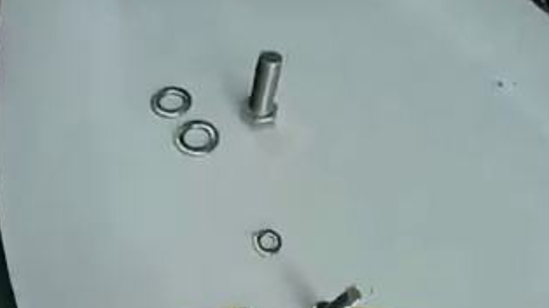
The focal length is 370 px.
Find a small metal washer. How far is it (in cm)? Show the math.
Pixel: (191, 130)
Edge pixels: (173, 137), (219, 137)
Span in pixels = 219 - 173 = 46 px
Real span ≈ 3.8 cm
Distance from the camera = focal length * real span / span in pixels = 370 * 3.8 / 46 = 30.6 cm
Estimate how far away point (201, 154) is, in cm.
29.0
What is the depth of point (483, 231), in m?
0.297
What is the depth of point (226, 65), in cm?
36.3
